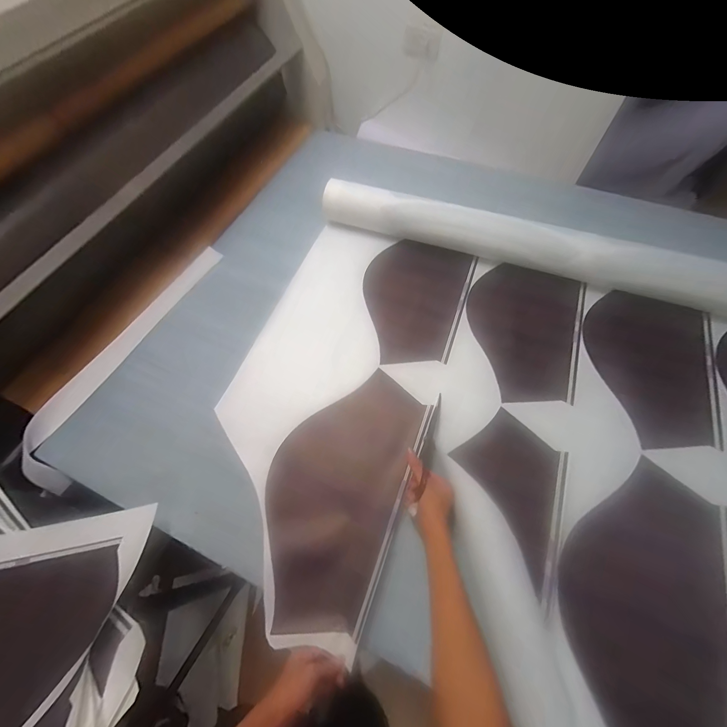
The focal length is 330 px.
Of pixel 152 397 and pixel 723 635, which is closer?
pixel 723 635

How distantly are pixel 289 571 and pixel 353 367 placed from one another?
40.7cm

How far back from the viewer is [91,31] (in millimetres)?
718

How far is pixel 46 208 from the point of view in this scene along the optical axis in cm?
71.4

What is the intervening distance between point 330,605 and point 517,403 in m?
0.516

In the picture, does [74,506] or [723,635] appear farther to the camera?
[74,506]

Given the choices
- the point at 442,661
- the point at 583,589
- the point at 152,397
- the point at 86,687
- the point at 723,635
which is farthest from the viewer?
the point at 152,397

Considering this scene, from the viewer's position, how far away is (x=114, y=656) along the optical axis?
439 millimetres

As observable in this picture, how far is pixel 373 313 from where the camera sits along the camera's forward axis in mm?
799

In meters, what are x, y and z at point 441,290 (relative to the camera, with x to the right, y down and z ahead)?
(0.197, -0.186, 0.829)

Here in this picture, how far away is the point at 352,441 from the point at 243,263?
591mm

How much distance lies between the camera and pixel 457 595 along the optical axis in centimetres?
40.2

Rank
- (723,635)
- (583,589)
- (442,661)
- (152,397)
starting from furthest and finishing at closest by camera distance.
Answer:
(152,397)
(583,589)
(723,635)
(442,661)

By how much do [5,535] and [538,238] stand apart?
1.234m

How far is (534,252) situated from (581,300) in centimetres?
16.6

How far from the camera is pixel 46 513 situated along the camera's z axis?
71.0 centimetres

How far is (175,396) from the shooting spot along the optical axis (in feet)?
2.749

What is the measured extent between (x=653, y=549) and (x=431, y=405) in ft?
1.528

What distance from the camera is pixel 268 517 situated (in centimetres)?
60.8

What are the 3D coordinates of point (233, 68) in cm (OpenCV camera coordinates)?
(-43.0, -97.2, 107.7)

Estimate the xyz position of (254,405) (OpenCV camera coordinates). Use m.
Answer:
(-0.227, 0.087, 0.683)

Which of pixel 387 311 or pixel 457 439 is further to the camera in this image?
pixel 387 311

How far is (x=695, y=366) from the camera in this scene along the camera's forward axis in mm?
715
